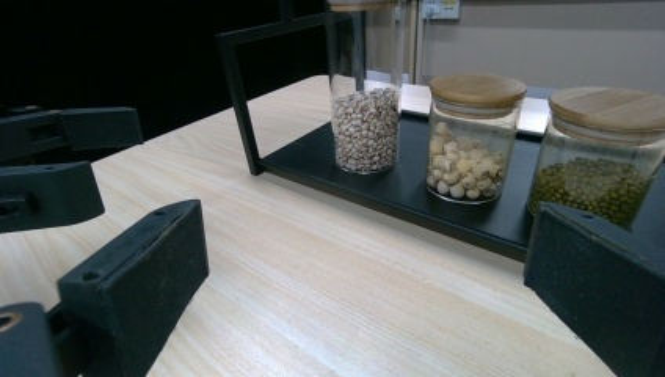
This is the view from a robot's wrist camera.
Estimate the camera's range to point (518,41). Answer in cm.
168.0 centimetres
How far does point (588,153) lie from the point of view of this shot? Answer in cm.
20.8 centimetres
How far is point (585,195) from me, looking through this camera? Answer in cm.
21.9 centimetres
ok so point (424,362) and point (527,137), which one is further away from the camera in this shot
point (527,137)
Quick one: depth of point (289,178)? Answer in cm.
37.1 centimetres
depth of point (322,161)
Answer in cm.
39.6 centimetres
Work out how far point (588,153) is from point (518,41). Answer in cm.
180.4 centimetres
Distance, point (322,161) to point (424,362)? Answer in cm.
25.2 centimetres
